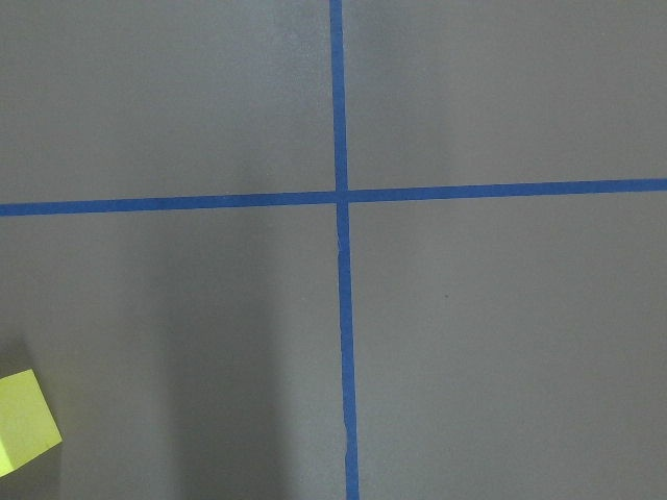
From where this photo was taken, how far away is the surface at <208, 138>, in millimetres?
roughly 394 millimetres

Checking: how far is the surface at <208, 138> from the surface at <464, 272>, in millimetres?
roughly 235 millimetres

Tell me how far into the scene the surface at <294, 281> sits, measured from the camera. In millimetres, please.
roughly 389 millimetres

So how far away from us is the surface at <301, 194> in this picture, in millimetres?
roughly 392 millimetres

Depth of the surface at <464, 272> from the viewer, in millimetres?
roughly 390 millimetres

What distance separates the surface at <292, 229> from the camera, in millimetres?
roughly 391 millimetres

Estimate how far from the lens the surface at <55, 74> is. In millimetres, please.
roughly 396 millimetres

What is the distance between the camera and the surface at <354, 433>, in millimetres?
roughly 384 millimetres

